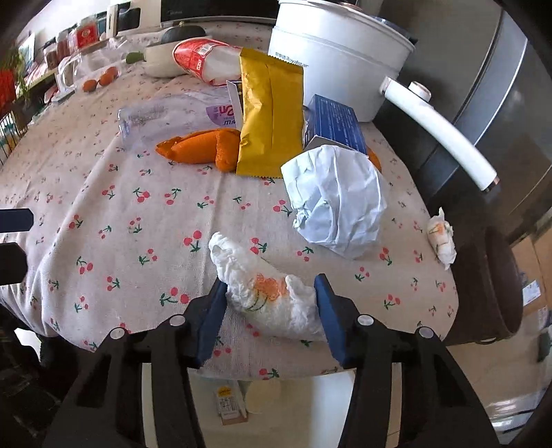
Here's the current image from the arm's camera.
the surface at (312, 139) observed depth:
18.4 centimetres
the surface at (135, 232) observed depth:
13.3 centimetres
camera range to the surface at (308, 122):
21.0 centimetres
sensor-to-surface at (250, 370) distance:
10.1 centimetres
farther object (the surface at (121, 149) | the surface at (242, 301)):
the surface at (121, 149)
